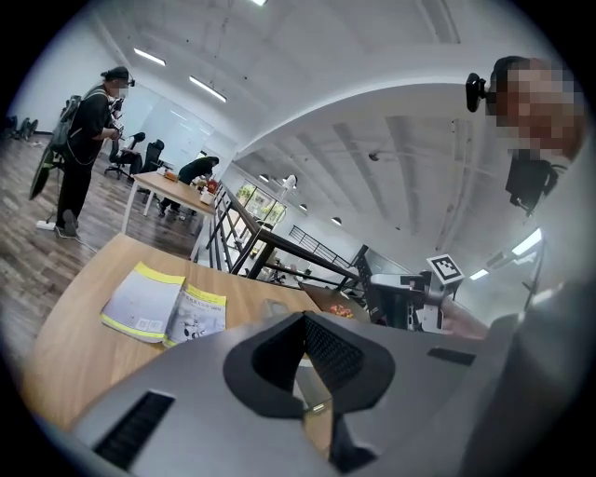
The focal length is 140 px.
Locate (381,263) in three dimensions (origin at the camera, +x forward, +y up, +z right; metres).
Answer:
(5.574, -0.944, 3.493)

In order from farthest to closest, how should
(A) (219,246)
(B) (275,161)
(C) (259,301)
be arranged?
(B) (275,161), (A) (219,246), (C) (259,301)

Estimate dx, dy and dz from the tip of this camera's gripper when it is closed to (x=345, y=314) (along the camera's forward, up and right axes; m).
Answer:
(0.546, -0.321, 0.224)

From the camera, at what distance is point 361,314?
1.39 metres

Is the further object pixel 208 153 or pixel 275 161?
pixel 275 161

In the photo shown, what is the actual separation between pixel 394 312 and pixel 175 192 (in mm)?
1945

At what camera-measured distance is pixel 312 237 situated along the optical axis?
23.064 ft

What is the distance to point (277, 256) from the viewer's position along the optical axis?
7.55 m

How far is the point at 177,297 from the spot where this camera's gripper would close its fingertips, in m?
0.46

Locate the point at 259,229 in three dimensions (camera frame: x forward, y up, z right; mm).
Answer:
(913, 78, -273)

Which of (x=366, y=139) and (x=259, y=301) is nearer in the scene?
(x=259, y=301)

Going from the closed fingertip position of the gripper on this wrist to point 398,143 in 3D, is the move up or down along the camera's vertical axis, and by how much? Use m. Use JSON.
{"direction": "up", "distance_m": 1.892}

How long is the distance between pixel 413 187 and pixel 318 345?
3.99 m

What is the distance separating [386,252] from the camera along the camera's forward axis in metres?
5.35

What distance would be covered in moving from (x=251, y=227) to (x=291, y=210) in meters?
6.66

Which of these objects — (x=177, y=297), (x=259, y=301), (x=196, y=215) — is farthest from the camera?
(x=196, y=215)

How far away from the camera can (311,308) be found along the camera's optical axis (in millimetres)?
903

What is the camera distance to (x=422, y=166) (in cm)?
204.4

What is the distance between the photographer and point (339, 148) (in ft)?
10.62

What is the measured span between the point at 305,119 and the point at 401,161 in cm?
235.3

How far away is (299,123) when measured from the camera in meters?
1.35

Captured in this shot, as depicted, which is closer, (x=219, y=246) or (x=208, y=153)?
(x=219, y=246)

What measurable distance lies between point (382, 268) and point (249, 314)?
6.26 m

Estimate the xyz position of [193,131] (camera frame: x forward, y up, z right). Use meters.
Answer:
(2.979, 3.306, -3.227)

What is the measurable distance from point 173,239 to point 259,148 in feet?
8.46

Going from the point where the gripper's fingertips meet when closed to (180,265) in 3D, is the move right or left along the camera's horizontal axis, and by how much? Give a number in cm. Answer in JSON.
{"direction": "left", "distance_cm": 53.3}

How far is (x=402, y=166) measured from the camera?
2.41 metres
